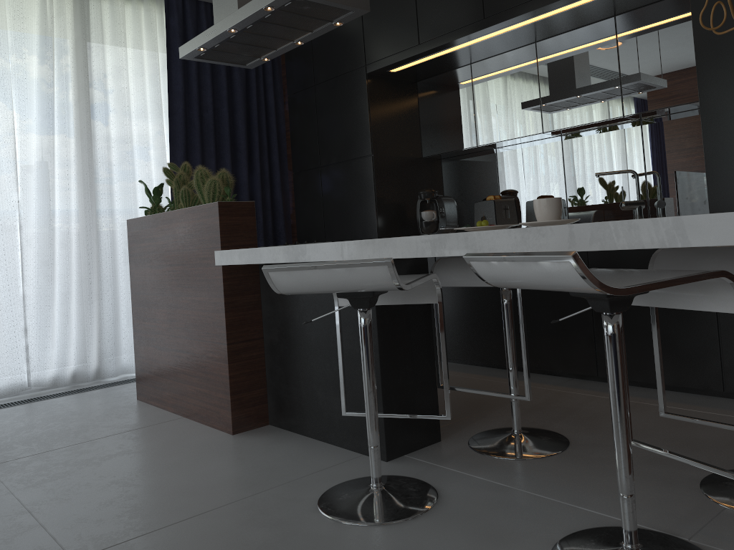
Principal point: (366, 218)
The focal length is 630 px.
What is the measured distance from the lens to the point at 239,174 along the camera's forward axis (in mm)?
4650

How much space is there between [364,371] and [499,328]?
1752 mm

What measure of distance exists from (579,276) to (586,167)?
2765 millimetres

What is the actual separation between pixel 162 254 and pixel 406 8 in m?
2.09

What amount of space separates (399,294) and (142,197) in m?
2.77

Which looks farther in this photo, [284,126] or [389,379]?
[284,126]

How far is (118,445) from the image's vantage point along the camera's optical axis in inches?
101

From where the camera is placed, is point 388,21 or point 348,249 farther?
point 388,21

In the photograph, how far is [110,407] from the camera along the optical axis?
325 cm

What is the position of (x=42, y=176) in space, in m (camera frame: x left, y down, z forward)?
(1.96, -0.25, 3.82)

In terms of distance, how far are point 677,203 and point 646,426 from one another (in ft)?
4.83

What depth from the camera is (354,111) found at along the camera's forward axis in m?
4.30

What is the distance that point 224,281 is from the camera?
263 cm

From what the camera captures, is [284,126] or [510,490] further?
[284,126]

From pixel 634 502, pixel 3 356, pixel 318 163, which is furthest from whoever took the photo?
pixel 318 163

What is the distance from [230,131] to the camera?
4.59 m

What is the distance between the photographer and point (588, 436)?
89.4 inches

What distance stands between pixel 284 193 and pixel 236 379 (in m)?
2.46

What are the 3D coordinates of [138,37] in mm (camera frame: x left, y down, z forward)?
(1538, -1220, 4265)

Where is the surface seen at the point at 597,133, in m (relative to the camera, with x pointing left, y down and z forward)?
(-1.35, -0.50, 3.70)

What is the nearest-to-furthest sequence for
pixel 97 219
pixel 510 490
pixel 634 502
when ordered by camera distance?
pixel 634 502
pixel 510 490
pixel 97 219

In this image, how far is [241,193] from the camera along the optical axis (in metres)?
4.64

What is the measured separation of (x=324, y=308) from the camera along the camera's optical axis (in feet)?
7.86
